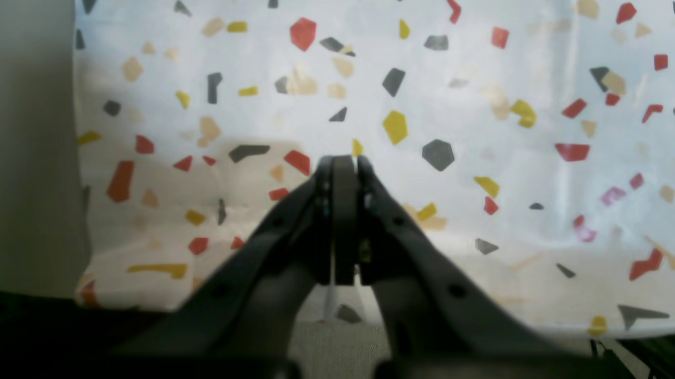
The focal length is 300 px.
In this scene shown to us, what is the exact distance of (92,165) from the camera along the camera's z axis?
14.5 centimetres

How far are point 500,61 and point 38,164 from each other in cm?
23.8

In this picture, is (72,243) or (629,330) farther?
(72,243)

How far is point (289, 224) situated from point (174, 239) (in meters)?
0.093

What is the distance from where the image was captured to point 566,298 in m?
0.132

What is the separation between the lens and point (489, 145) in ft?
0.451

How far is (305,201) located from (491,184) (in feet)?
0.302

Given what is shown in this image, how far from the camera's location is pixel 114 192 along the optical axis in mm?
148

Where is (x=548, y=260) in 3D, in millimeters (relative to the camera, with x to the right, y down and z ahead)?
(97, 33, 137)

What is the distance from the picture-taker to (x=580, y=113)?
132 mm

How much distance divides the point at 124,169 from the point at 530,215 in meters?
0.194

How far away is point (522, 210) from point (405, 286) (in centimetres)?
9.4

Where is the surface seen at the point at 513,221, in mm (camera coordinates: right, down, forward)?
(82, 15, 139)

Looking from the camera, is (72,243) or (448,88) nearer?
(448,88)

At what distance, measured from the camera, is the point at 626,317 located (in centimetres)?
12.6

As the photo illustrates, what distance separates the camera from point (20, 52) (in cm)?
15.5

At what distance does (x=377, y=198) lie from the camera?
0.320ft

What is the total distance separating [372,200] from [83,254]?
6.61 inches

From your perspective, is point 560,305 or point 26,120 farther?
point 26,120

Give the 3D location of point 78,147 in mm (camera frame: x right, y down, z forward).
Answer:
(-123, -20, 144)

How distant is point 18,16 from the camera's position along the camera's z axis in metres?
0.154
